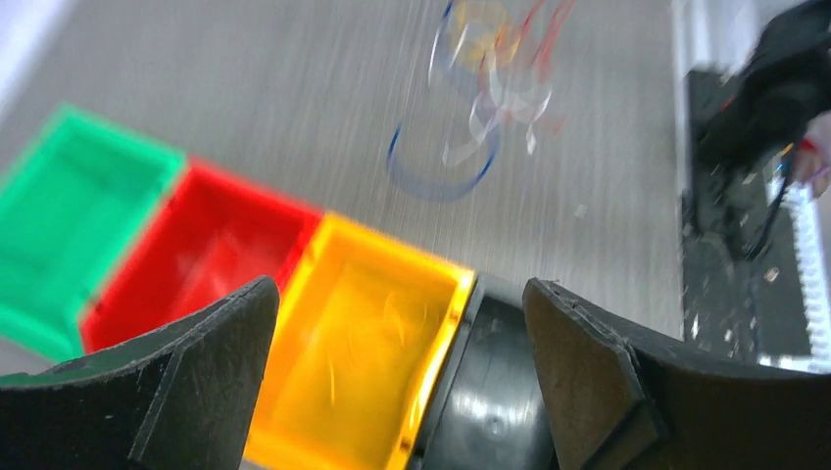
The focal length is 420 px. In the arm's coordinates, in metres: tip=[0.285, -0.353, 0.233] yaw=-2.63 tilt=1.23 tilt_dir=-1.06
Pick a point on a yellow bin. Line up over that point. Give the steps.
Yellow bin: pixel (373, 299)
Going straight down, the gripper lands at: (411, 351)
Error right in the image: about -0.033 m
Error up in the image: about 0.045 m
Image right, in the arm's axes = (cos(yaw), sin(yaw)) = (cos(-2.63), sin(-2.63)) = (-0.872, -0.490)
Image up, in the arm's axes = (-sin(yaw), cos(yaw)) = (0.490, -0.872)
Move = error right * image right + error up * image up = -0.033 * (-0.872, -0.490) + 0.045 * (0.490, -0.872) = (0.051, -0.023) m
Target = tip + move = (0.285, -0.353) + (0.051, -0.023) = (0.336, -0.376) m
Distance to move = sqrt(0.051^2 + (-0.023)^2) = 0.056 m
Lined up before the move (within 0.02 m)? 0.056 >= 0.02, so no
